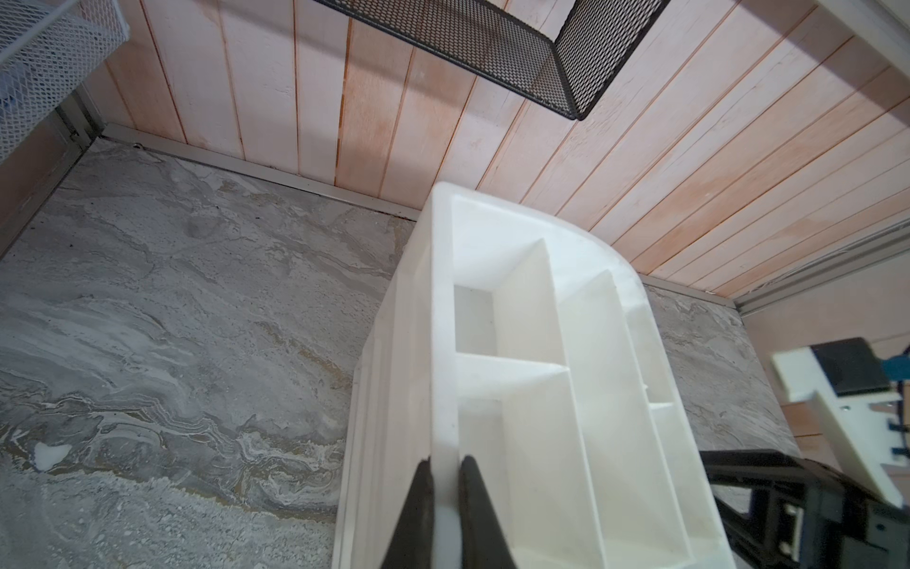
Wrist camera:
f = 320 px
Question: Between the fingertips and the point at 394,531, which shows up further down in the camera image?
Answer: The point at 394,531 is further down in the camera image.

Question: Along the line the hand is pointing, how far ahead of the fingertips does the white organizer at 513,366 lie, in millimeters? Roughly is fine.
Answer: Around 55 millimetres forward.

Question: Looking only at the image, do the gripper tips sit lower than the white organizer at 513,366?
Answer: Yes.

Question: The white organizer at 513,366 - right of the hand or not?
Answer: yes

